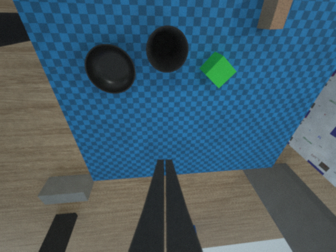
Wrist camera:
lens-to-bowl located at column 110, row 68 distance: 39.3 cm
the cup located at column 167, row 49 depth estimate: 38.0 cm
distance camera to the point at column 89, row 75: 37.5 cm
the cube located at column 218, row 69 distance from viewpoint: 37.1 cm
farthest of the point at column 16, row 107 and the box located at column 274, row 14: the point at column 16, row 107
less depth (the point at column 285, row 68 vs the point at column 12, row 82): the point at column 285, row 68
